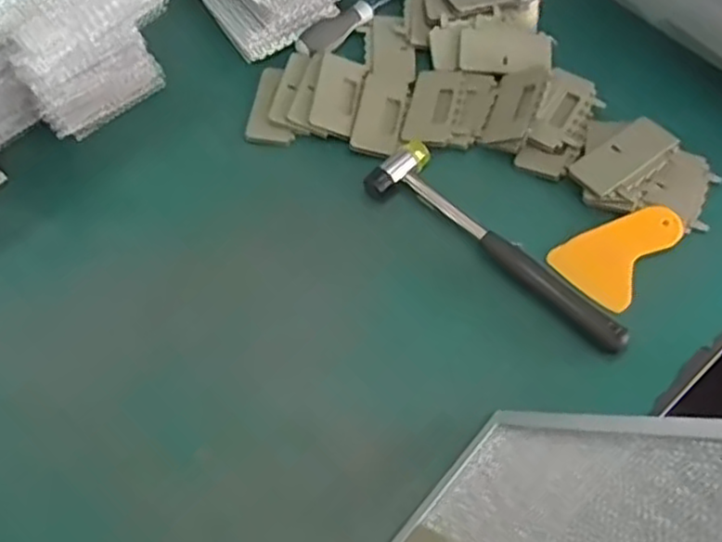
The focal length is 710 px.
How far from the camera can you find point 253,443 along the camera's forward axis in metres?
0.540

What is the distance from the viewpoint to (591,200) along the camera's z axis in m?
0.583

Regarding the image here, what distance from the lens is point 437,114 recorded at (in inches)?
25.12

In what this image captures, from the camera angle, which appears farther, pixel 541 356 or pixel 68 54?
pixel 541 356

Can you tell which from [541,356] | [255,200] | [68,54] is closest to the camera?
[68,54]

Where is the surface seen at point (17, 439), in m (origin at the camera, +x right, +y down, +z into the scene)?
(-0.258, 0.126, 0.534)

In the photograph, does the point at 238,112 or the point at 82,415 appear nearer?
the point at 82,415

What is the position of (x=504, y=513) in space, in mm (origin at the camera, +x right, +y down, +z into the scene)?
(84, 142, 416)

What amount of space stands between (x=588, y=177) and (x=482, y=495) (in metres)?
0.279

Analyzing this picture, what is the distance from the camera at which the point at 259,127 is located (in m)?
0.651

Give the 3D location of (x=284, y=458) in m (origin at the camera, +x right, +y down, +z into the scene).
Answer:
(-0.057, 0.140, 0.535)

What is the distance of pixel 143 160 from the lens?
63.6 cm

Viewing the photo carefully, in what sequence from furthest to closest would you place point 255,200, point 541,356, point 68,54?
point 255,200, point 541,356, point 68,54

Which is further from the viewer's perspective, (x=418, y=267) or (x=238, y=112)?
(x=238, y=112)

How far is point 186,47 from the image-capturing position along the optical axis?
71.0 cm

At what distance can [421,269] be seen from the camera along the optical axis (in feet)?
1.928

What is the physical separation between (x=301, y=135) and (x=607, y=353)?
322 mm

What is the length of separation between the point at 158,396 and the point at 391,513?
0.653ft

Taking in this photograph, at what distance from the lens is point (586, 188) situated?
0.583 meters

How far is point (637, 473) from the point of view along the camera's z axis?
347 millimetres

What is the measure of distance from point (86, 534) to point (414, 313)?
292 mm

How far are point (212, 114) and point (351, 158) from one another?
143 millimetres

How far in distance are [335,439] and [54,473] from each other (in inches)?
8.19
